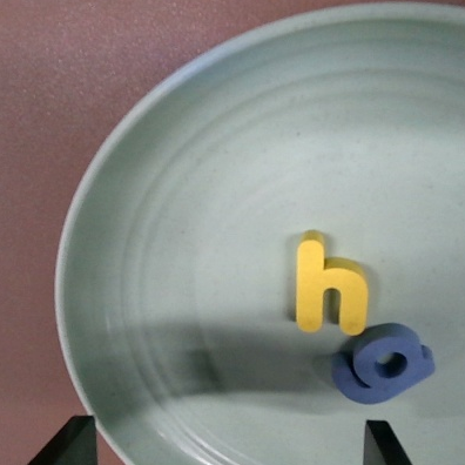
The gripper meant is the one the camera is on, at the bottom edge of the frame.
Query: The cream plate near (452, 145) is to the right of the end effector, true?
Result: Yep
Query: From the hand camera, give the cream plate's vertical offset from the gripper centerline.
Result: In the wrist camera image, the vertical offset of the cream plate from the gripper's pointing line is 4 inches up.
